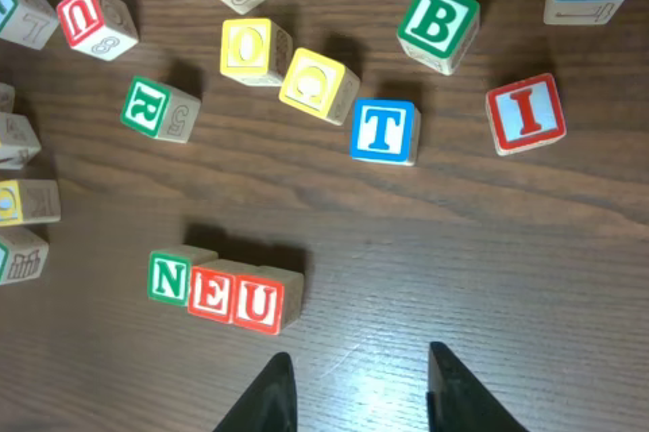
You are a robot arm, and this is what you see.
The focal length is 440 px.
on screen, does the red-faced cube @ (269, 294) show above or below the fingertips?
In the camera image, the red-faced cube @ (269, 294) is above the fingertips.
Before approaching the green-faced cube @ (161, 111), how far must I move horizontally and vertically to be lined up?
4.4 in left and 1.0 in up in the gripper's frame.
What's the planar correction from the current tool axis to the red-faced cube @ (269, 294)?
Aligning the claw with the red-faced cube @ (269, 294) in the gripper's frame takes 1.8 in left and 2.6 in down.
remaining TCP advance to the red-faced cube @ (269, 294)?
5.3 in.
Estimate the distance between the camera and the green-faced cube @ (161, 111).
It's 10.1 in away.
